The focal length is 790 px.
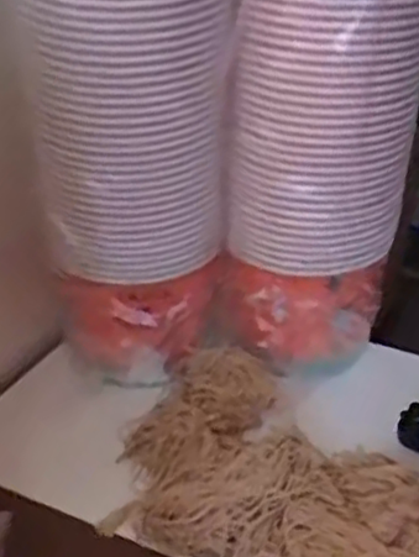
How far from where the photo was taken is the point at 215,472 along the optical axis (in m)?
0.611

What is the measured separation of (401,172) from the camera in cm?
70.3

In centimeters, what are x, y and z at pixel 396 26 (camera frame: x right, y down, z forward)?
(14.8, -19.8, 64.1)

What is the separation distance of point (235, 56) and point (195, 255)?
0.166 metres

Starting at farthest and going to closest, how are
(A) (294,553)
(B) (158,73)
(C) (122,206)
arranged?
1. (C) (122,206)
2. (B) (158,73)
3. (A) (294,553)

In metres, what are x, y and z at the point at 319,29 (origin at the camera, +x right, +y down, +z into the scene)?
(0.084, -0.188, 0.616)

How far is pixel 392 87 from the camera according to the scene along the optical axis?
65.2 centimetres

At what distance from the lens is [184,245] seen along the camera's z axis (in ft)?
2.258

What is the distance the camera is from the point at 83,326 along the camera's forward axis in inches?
27.97

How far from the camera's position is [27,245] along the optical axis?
0.682 metres

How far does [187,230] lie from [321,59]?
175mm

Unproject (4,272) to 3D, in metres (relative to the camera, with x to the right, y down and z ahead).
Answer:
(-0.178, -0.004, 0.700)

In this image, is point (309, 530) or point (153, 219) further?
point (153, 219)

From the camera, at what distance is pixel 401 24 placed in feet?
2.112

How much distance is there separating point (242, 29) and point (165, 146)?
107 mm

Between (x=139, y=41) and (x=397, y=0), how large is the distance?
0.692ft

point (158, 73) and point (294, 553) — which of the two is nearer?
point (294, 553)

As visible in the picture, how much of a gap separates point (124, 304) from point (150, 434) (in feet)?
0.397

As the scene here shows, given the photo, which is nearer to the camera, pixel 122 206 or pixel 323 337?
pixel 122 206

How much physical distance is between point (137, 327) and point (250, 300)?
0.346 ft

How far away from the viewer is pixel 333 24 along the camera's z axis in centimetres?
61.0

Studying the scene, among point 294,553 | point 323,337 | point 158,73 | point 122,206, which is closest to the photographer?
point 294,553

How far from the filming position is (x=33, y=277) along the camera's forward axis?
0.698 m
